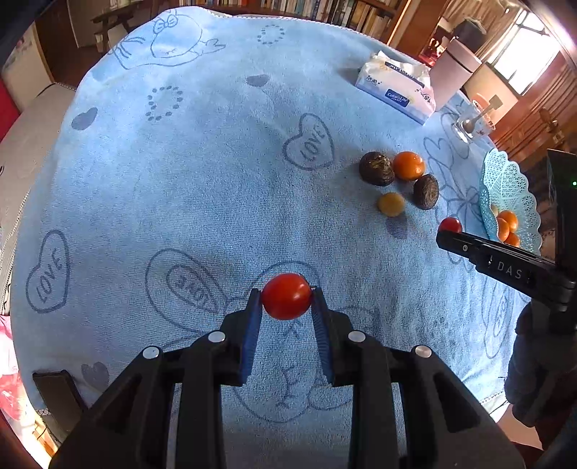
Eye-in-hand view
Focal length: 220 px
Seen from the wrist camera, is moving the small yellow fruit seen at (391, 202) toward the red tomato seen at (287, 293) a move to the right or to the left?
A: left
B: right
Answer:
A
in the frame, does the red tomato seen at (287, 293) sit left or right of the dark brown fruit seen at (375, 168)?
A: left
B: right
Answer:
A
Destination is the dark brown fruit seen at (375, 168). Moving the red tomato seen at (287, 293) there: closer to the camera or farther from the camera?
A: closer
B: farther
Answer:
B
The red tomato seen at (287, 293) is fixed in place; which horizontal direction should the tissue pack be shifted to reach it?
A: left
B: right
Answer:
A
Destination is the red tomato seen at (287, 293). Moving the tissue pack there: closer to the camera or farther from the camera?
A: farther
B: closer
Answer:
B
